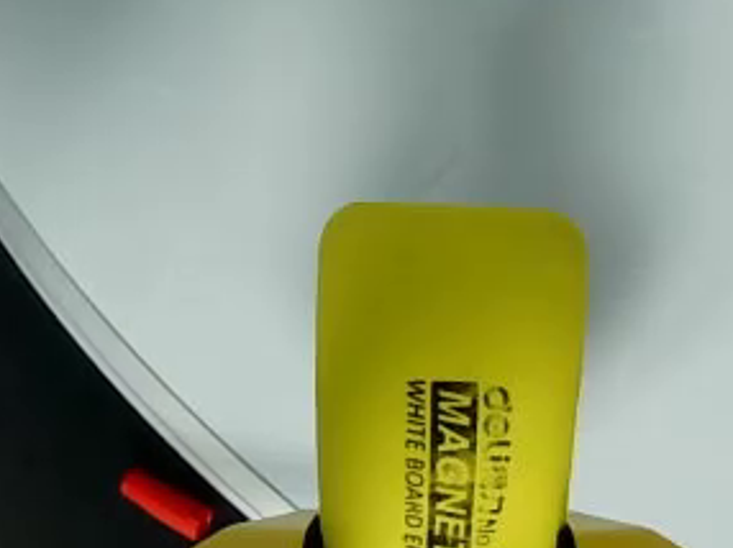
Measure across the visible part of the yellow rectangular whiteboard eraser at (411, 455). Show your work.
Actual size ≈ 4.3 cm
Opposite edges: (319, 455), (570, 455)
Apparent size = 570 - 319 = 251 px
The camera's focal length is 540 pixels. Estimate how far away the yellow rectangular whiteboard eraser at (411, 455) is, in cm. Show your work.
Distance from the camera = focal length × actual size / apparent size = 540 × 4.3 / 251 = 9.3 cm
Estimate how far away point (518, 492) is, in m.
0.086
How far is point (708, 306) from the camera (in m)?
0.172
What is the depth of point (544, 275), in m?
0.088
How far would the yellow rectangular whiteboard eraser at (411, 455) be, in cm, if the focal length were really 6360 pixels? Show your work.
Distance from the camera = focal length × actual size / apparent size = 6360 × 4.3 / 251 = 109.0 cm
